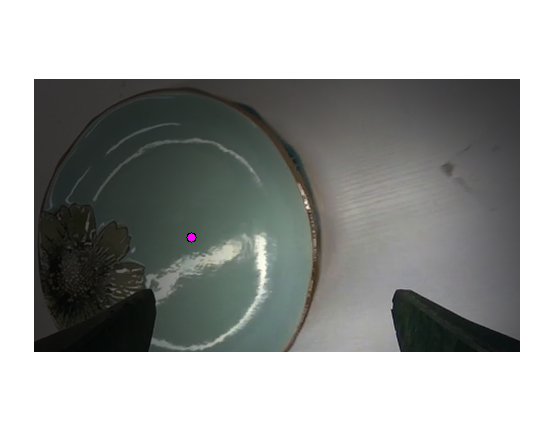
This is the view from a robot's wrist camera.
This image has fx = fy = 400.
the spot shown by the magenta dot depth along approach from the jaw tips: 9.2 cm
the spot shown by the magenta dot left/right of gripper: left
